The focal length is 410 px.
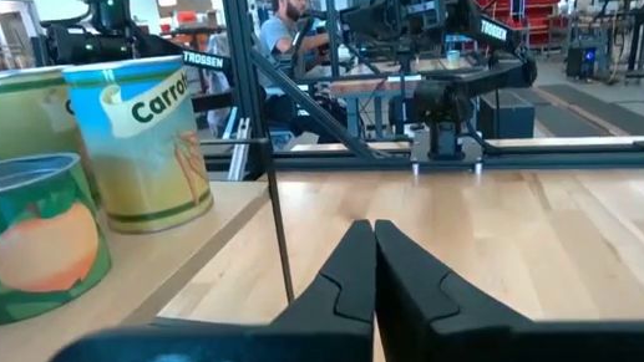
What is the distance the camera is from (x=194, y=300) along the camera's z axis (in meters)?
0.431

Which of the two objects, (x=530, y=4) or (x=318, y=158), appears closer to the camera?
(x=318, y=158)

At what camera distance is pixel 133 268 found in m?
0.211

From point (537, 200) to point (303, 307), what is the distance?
0.585 m

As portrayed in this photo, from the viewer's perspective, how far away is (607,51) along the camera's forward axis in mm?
4866

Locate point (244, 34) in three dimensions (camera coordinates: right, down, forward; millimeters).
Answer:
(-139, -267, 734)

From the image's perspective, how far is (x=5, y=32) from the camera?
4.176m

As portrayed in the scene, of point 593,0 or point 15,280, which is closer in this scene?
point 15,280

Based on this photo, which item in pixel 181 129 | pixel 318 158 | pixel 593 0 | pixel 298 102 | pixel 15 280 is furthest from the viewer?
pixel 593 0

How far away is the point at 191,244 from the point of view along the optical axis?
230 millimetres

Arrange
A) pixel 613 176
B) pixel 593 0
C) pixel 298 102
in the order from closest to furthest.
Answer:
pixel 613 176, pixel 298 102, pixel 593 0

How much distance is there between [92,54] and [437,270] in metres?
0.753

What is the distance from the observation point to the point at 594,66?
16.292 feet

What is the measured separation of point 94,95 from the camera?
22.1 cm

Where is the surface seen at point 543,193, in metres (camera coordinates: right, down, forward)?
(0.326, 0.018, 0.579)

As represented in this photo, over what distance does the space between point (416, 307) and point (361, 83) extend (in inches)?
79.16

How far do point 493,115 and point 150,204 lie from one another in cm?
251.6

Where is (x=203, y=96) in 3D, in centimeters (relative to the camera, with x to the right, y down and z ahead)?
(-26.5, -19.0, 91.6)

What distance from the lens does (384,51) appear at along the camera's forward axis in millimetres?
590

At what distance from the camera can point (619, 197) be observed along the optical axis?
0.543m

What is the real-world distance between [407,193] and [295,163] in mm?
255

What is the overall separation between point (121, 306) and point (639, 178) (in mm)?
708

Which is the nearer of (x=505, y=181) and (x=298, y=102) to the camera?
(x=505, y=181)
